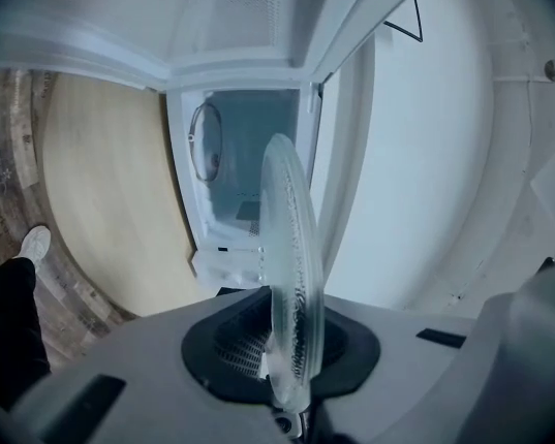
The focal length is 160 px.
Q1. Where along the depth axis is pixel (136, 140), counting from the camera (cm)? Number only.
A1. 16

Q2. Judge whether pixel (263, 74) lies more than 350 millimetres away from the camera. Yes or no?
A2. No.

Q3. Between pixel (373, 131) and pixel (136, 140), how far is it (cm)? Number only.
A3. 105

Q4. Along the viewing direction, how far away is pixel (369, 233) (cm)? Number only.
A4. 108

